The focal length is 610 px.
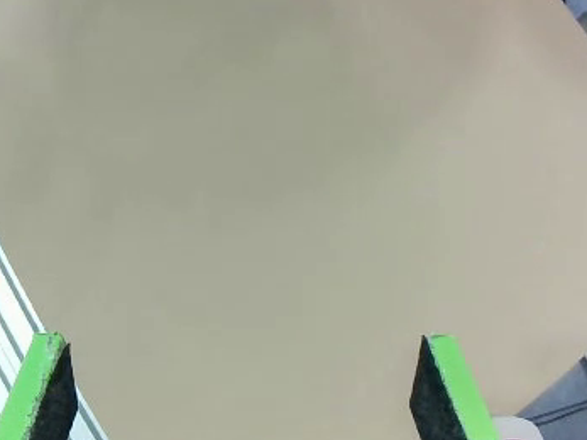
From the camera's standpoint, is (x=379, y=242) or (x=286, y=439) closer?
(x=286, y=439)

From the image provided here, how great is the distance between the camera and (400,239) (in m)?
0.522

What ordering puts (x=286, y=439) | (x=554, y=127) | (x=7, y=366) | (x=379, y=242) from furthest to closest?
(x=7, y=366) > (x=554, y=127) > (x=379, y=242) > (x=286, y=439)

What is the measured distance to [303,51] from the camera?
0.543 metres

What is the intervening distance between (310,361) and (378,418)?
0.077 m

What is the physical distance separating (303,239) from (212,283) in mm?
84

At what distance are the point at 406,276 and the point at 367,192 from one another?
0.261 ft

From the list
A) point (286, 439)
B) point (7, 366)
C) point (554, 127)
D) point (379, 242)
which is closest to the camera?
point (286, 439)

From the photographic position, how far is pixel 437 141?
54.1cm

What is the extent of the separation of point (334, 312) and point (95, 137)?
0.253 meters

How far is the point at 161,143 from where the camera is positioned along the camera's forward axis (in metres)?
0.515

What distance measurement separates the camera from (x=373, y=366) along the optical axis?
19.77 inches

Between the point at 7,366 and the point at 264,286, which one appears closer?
the point at 264,286

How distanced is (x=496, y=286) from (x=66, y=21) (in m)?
0.462

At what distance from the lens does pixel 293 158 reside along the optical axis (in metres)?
0.525

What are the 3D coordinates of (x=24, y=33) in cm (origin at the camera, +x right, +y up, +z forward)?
(-25.1, 17.6, 52.0)

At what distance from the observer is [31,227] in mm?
492

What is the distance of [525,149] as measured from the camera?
0.549 metres

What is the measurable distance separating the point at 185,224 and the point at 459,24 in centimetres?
32.4

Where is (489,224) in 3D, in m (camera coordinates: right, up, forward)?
(0.177, -0.005, 0.533)

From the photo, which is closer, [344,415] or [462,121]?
[344,415]

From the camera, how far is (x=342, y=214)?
521mm

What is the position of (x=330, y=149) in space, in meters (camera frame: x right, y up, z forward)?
(0.033, 0.060, 0.529)
